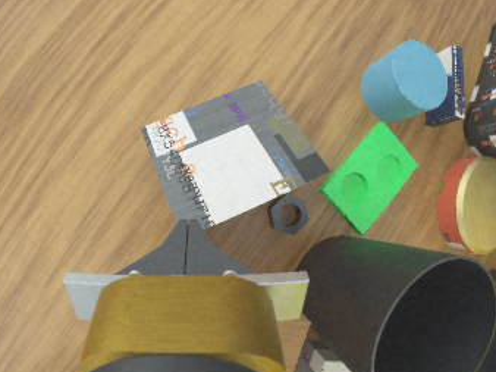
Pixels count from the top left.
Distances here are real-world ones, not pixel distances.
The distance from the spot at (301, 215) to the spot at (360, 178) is 6 cm.
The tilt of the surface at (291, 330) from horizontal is 0 deg.
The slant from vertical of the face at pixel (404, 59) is 90 deg.
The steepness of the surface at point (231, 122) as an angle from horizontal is 33 deg.
